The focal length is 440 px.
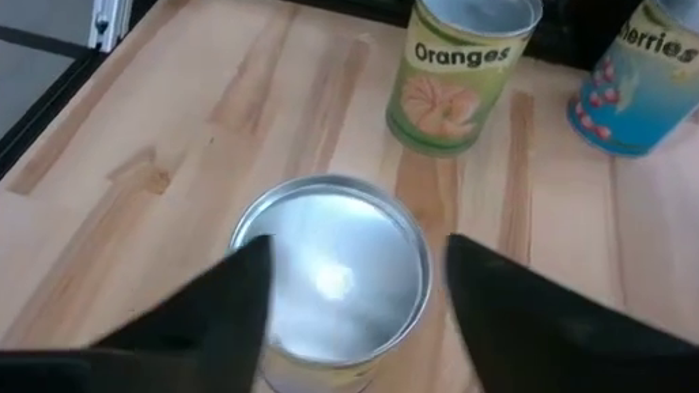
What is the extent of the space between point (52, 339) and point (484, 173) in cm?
26.6

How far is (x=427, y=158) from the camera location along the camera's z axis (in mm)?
302

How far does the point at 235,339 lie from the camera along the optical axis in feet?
0.245

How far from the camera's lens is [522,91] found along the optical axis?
0.347 meters

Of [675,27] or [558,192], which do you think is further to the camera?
[558,192]

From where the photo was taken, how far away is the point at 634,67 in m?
0.276

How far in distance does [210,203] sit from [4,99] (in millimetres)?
1377

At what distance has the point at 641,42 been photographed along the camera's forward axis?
10.56 inches

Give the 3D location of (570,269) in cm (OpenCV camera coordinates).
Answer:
(12.9, 4.3, 26.7)

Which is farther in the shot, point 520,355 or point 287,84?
point 287,84

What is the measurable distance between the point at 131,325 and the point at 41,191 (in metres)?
0.246

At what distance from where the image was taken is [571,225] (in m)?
0.285

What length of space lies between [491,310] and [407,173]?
8.28 inches

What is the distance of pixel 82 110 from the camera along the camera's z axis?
0.954ft

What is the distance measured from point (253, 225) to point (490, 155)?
0.681 feet

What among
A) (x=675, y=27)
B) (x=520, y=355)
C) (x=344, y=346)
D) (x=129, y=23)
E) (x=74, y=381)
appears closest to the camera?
(x=74, y=381)

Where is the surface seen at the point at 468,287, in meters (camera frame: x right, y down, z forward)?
(0.025, 0.019, 0.096)

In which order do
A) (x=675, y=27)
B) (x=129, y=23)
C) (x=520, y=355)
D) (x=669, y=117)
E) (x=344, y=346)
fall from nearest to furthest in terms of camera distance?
(x=520, y=355) < (x=344, y=346) < (x=675, y=27) < (x=669, y=117) < (x=129, y=23)

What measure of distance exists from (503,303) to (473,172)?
22.7 centimetres

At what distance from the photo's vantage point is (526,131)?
0.325m

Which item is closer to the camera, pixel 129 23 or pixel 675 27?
pixel 675 27

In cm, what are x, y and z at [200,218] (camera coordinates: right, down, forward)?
(-8.7, 1.3, 25.8)

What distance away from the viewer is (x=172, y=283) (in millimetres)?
235
